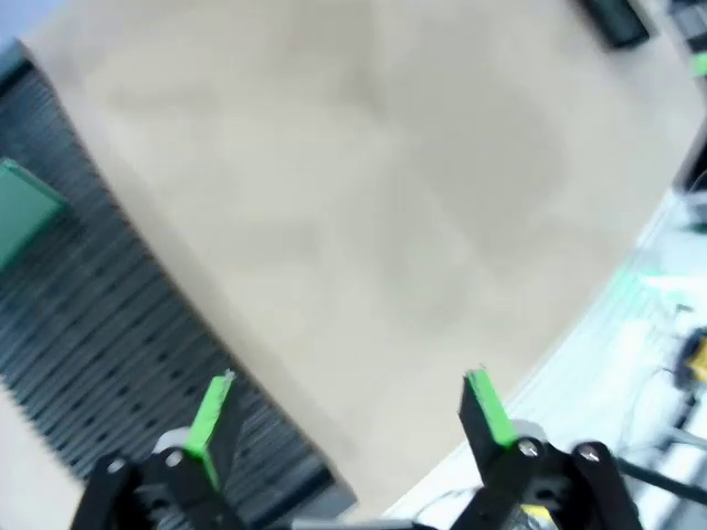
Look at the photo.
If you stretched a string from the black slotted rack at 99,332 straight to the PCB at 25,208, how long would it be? 10 cm
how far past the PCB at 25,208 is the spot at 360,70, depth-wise 11 cm
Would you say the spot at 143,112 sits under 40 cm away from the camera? yep
